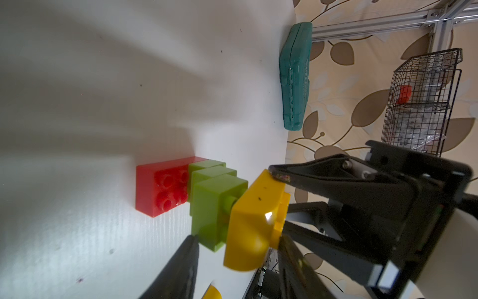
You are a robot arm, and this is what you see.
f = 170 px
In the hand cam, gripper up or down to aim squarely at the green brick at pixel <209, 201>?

up

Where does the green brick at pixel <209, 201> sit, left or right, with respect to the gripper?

left

